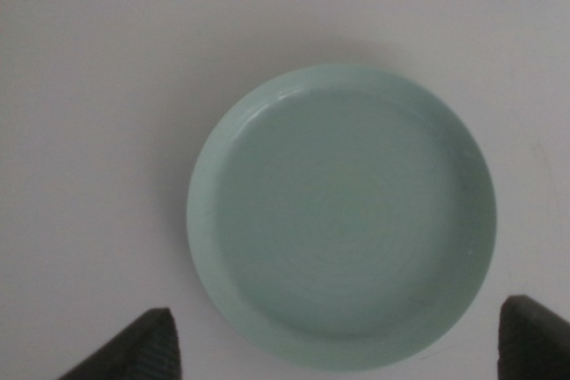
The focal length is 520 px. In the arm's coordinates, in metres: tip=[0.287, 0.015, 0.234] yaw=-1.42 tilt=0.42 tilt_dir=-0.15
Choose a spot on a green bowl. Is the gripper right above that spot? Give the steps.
Green bowl: at (343, 215)
Going straight down, the gripper lands at: (290, 272)
Error right in the picture ≈ 0.035 m
Error up in the picture ≈ 0.035 m
Picture right, in the arm's axes = (cos(yaw), sin(yaw)) = (cos(-1.42), sin(-1.42)) = (0.150, -0.989)
Picture up, in the arm's axes = (-sin(yaw), cos(yaw)) = (0.989, 0.150)
Move = error right × picture right + error up × picture up = 0.035 × (0.150, -0.989) + 0.035 × (0.989, 0.150) = (0.040, -0.029) m
Goal = tip + move = (0.287, 0.015) + (0.040, -0.029) = (0.327, -0.014) m
Length of the move = √(0.040² + (-0.029)²) = 0.049 m
Lined up (within 0.02 m)? 0.049 ≥ 0.02, so no
